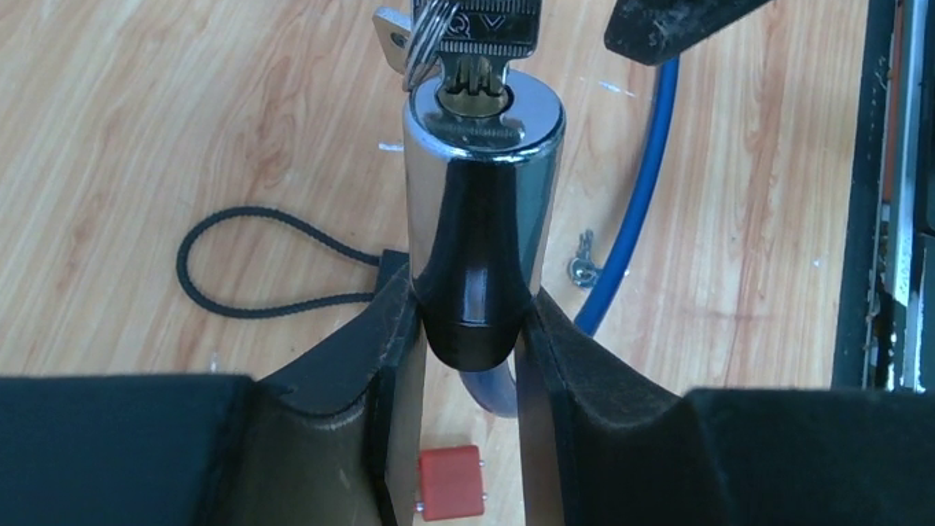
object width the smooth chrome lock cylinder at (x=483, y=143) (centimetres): 2.3
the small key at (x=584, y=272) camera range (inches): 13.9
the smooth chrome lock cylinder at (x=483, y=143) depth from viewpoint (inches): 3.3
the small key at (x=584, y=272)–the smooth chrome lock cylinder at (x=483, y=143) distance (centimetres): 27.9
